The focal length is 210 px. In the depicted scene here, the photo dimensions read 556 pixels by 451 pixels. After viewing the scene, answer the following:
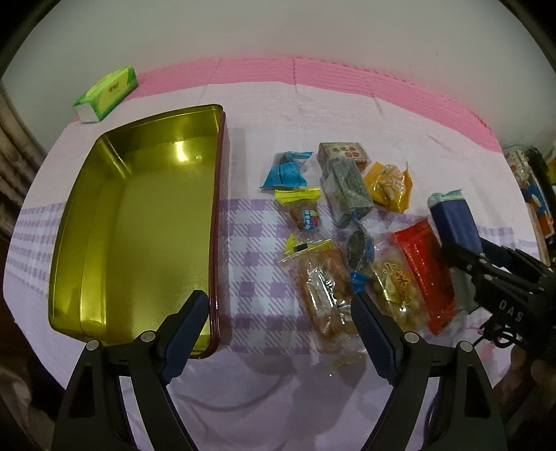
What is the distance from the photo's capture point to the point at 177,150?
22.4 centimetres

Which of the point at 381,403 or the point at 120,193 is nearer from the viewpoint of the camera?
the point at 381,403

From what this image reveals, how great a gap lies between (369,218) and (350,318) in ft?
0.343

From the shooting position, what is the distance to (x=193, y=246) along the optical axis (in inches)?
7.09

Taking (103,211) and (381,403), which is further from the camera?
(103,211)

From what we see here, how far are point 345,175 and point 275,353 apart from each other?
15.9 centimetres

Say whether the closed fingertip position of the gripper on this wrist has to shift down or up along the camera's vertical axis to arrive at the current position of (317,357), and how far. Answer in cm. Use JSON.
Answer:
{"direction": "down", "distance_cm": 6.3}

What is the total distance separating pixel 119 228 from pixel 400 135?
1.282 feet

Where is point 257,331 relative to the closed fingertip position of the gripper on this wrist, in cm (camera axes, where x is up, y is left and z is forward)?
(-4.1, 1.6, 2.3)

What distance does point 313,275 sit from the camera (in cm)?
15.8

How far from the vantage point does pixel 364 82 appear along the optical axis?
0.327 metres

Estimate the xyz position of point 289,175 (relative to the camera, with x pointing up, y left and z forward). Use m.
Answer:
(0.053, -0.010, 0.188)

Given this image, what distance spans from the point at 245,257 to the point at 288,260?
37 mm

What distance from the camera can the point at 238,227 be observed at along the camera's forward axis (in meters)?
0.189

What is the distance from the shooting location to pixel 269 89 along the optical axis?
287 mm

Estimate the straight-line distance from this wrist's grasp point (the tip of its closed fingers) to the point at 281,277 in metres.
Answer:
0.042

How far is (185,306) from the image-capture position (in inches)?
3.50

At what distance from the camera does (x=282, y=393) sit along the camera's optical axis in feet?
0.441

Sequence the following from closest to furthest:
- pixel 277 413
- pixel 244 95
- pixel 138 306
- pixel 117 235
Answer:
pixel 277 413 → pixel 138 306 → pixel 117 235 → pixel 244 95

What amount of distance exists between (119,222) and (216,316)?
165mm

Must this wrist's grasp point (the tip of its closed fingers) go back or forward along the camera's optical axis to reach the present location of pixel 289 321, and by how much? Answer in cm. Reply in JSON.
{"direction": "forward", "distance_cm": 2.8}

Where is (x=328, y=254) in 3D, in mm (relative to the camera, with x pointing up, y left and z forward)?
(-16, -39, 163)

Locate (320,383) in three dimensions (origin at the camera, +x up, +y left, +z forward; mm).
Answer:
(-119, -34, 139)

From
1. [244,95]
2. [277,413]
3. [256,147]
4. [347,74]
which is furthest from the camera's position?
[347,74]

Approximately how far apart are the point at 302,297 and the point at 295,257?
1.26 inches

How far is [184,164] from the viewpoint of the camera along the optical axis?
0.215m

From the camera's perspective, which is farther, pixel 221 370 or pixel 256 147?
pixel 256 147
